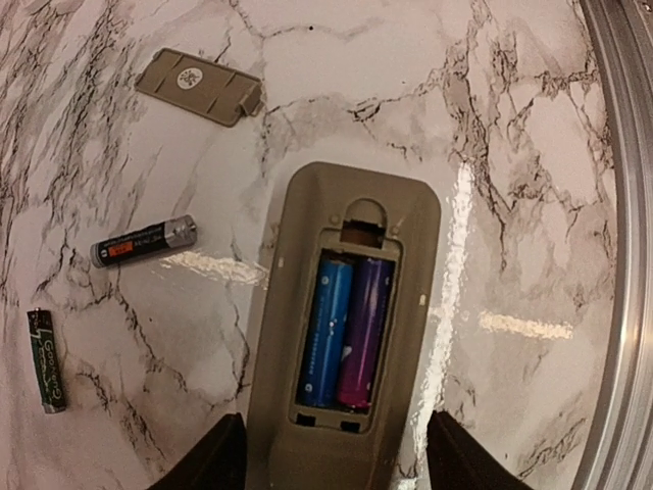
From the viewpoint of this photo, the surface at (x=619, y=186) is 129 mm away.
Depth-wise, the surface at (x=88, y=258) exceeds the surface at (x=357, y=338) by 20 mm.
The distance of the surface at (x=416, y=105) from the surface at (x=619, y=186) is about 112 mm.
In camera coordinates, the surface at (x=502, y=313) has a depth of 117 mm.
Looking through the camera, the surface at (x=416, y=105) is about 128 mm away.
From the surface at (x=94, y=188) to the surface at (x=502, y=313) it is 169 mm.
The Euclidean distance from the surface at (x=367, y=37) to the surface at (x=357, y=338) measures 125 mm.
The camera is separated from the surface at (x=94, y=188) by 117 mm.
